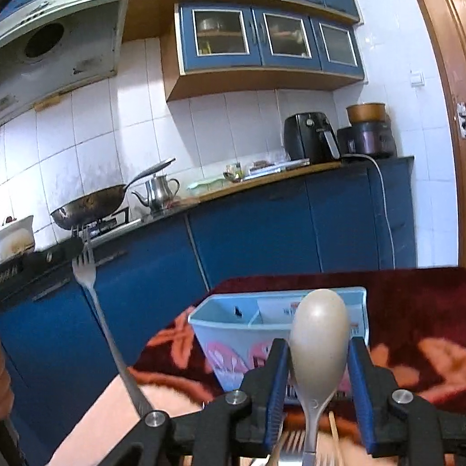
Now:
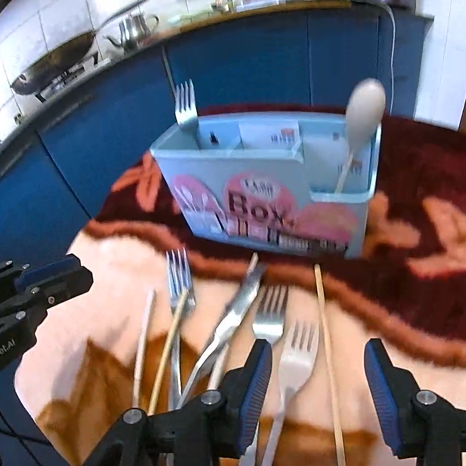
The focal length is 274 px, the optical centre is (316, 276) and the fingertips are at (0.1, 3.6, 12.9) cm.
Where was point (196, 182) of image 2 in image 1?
[227, 348]
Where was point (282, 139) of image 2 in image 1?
[292, 312]
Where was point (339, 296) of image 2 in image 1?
[351, 434]
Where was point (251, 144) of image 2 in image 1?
[268, 316]
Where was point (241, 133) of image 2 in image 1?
[259, 307]
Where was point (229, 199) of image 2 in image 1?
[254, 362]
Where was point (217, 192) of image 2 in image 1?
[244, 357]
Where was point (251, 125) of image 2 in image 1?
[267, 301]
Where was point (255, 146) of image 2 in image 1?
[271, 319]
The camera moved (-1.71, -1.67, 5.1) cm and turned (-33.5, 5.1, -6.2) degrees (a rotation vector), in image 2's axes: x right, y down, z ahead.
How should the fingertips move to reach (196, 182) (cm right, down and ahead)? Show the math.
In image 1: (227, 348)
Lens distortion: too large to triangulate
Estimated depth: about 20.3 cm
Right of the camera: about -9.9 cm
Down from the camera: about -7.9 cm
Offset = (right, down, depth) - fingertips = (-9.9, -7.9, 20.3) - (0.1, 3.6, 12.9) = (-10.0, -11.5, 7.4) cm
Between the fingers? no
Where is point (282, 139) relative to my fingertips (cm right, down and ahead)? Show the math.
In image 1: (292, 312)
Lens distortion: too large to triangulate
Estimated depth: about 21.9 cm
Right of the camera: about -3.0 cm
Down from the camera: about -12.1 cm
Offset = (right, down, depth) - fingertips = (-3.0, -12.1, 21.9) - (0.1, 3.6, 12.9) = (-3.1, -15.7, 9.0) cm
Between the fingers? no
